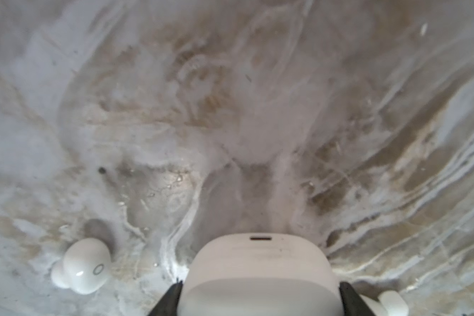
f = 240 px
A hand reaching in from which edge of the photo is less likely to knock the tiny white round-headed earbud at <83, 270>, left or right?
right
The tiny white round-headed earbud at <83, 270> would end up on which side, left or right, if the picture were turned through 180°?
right
